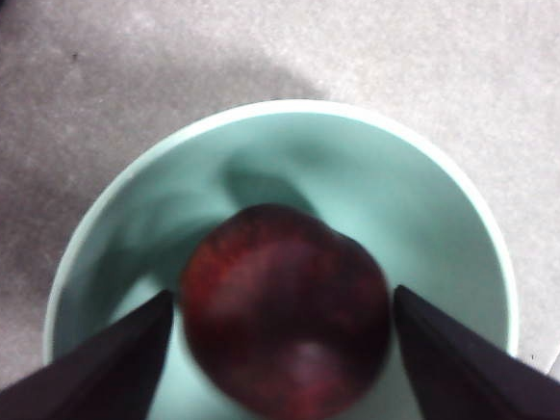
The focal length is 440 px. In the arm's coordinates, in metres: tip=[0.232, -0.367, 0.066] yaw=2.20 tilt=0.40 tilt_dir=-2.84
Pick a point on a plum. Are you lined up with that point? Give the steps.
Plum: at (287, 326)
Going straight down, the gripper lands at: (288, 300)
Offset right in the image ≈ -0.004 m
Offset up in the image ≈ 0.001 m
Image right, in the arm's axes = (cos(yaw), sin(yaw)) = (cos(2.20), sin(2.20)) = (-0.589, 0.808)
Image up, in the arm's axes = (-sin(yaw), cos(yaw)) = (-0.808, -0.589)
Move = offset right × image right + offset up × image up = -0.004 × (-0.589, 0.808) + 0.001 × (-0.808, -0.589) = (0.002, -0.004) m
New position = tip + move = (0.232, -0.367) + (0.002, -0.004) = (0.234, -0.371) m
Length of the move = √(0.002² + (-0.004)²) = 0.004 m
Lined up (within 0.02 m)? 0.004 < 0.02, so yes
